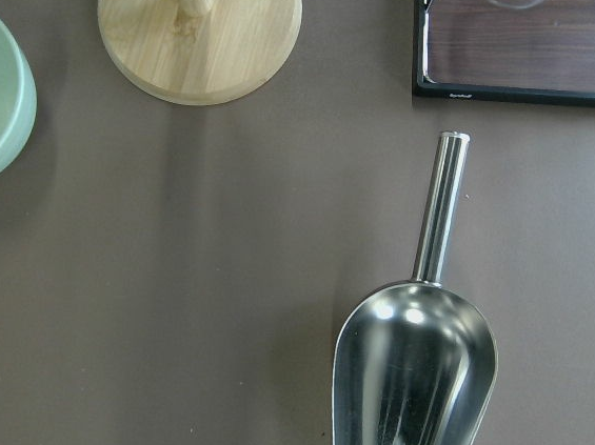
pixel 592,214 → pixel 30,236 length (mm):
396
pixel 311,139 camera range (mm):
351
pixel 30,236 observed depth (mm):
344
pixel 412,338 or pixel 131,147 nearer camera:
pixel 412,338
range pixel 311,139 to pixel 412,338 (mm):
154
